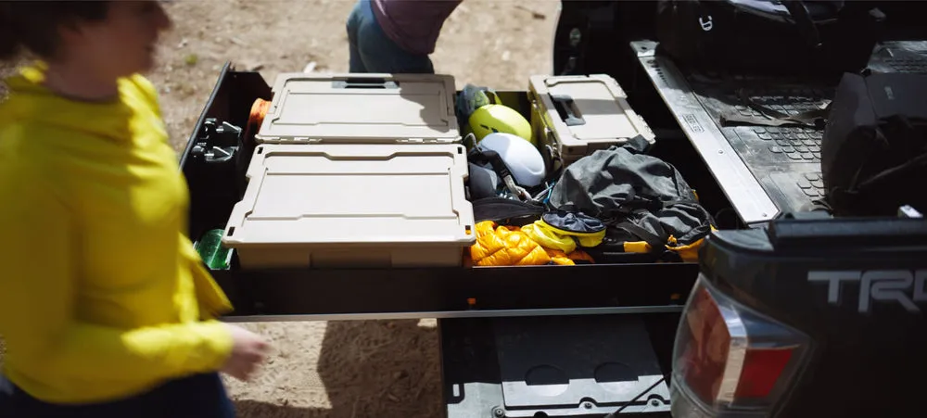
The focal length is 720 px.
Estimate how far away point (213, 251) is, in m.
2.797
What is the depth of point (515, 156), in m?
3.107
